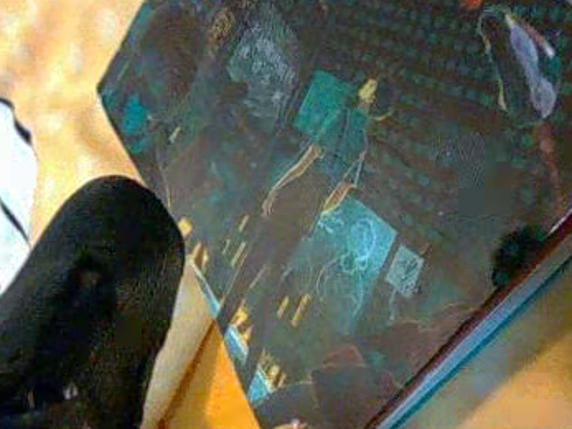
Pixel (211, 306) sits 17.1 cm from the camera.
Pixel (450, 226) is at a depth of 10.8 cm.
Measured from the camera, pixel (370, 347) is 12.3 cm away.
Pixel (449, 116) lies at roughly 11.1 cm from the camera.
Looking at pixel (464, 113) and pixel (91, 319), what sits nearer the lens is pixel (91, 319).
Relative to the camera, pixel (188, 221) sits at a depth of 17.8 cm.
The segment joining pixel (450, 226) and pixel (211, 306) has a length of 8.0 cm.
